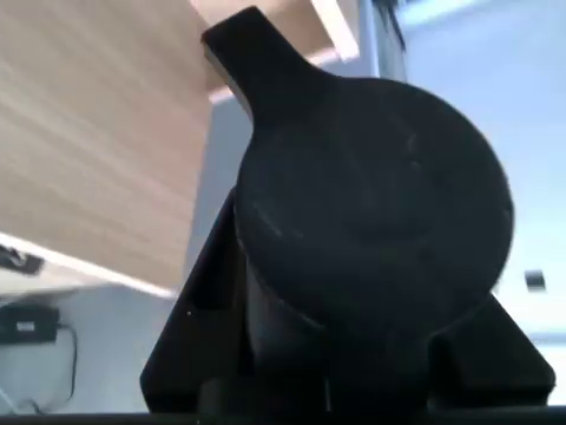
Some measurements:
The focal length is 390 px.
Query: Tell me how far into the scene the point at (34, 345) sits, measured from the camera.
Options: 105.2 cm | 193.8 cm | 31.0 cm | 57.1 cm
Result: 105.2 cm
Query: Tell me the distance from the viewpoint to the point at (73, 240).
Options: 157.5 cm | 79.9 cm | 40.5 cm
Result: 40.5 cm
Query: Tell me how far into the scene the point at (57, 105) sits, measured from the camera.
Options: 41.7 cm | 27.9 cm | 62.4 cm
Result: 41.7 cm
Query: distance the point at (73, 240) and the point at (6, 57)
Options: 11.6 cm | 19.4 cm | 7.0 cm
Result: 19.4 cm
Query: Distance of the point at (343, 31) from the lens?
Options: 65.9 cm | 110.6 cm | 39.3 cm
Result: 39.3 cm
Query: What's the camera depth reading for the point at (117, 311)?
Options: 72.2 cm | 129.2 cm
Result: 129.2 cm
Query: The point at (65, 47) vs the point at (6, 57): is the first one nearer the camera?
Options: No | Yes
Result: No
